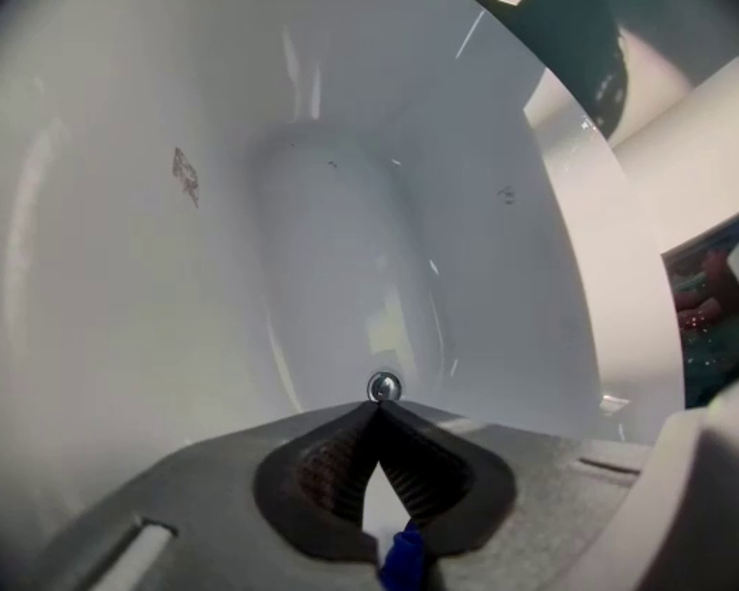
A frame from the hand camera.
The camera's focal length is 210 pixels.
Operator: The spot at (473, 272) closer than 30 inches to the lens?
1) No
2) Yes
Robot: 2)
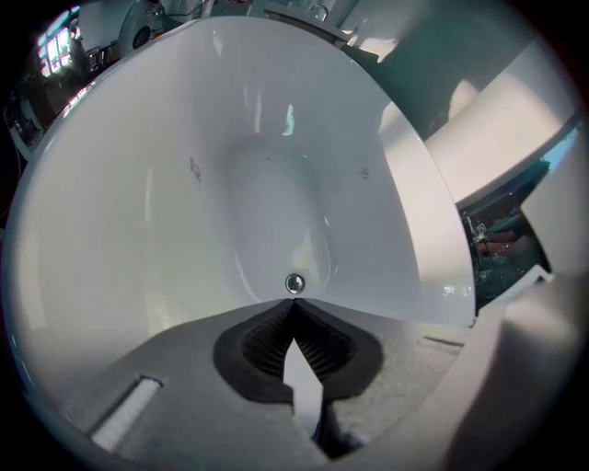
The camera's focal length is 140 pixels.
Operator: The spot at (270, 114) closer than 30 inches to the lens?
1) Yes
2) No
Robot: 1)
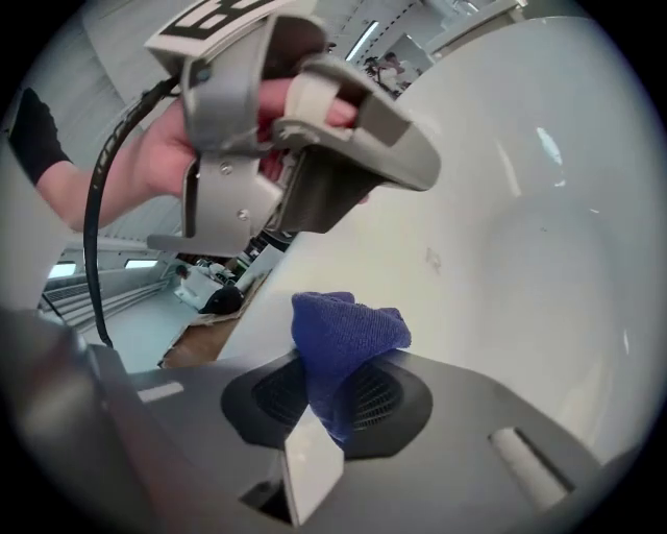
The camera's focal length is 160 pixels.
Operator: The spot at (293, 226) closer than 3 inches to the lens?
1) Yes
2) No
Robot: 2)
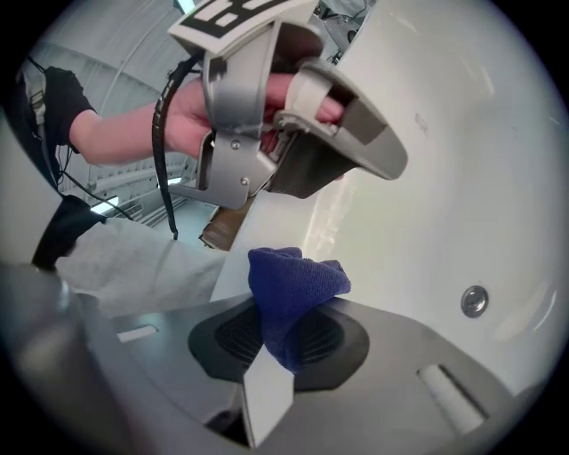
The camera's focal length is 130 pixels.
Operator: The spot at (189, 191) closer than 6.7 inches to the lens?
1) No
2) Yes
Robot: 2)
